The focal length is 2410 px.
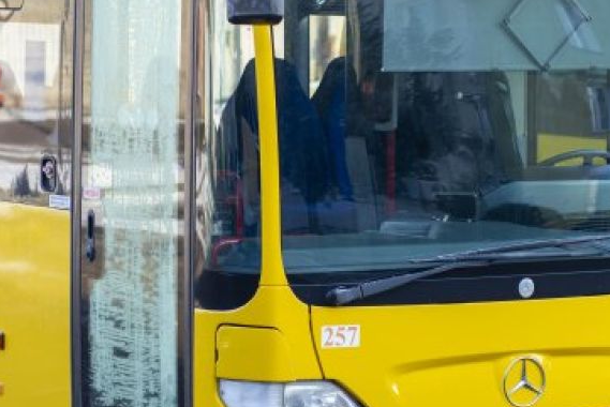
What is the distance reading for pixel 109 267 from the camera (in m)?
8.51

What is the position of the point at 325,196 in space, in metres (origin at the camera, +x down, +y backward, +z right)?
(-0.02, -8.00, 0.07)

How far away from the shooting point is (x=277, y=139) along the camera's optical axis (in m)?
7.92

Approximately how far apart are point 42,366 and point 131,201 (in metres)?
0.87

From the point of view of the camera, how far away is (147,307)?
8333 millimetres

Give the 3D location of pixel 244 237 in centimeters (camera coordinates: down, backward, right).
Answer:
(11, -795, -20)

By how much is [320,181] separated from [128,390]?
109cm

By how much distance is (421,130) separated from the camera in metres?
8.18

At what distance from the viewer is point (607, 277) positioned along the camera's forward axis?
334 inches

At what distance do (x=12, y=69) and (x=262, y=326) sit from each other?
176cm

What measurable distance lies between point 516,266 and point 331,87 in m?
0.92

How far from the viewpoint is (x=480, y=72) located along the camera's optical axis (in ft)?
27.2

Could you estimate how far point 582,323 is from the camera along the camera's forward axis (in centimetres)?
846

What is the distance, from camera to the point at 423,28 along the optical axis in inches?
322

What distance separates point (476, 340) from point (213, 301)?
928 mm

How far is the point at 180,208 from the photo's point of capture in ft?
26.6

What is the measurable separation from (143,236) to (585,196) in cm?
155

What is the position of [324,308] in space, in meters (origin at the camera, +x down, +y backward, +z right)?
(0.35, -7.99, 0.06)
